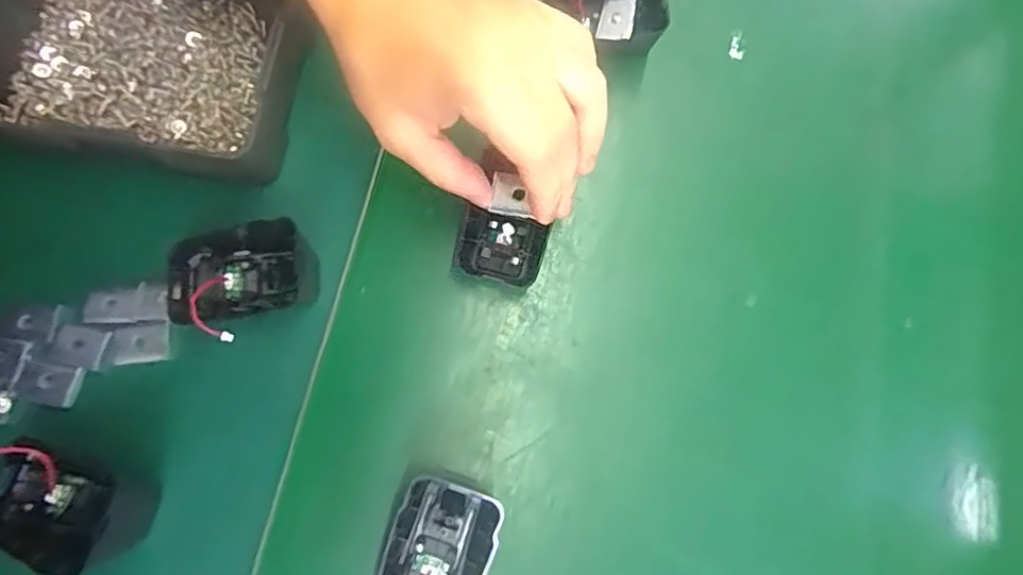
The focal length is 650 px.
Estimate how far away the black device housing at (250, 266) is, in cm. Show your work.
Endpoints: (166, 298), (316, 256)
Real size ~ 7.7 cm
Apparent size = sqrt((316 - 166)**2 + (298 - 256)**2) = 156 px
Distance from the camera = focal length * real size / apparent size = 650 * 7.7 / 156 = 32.1 cm
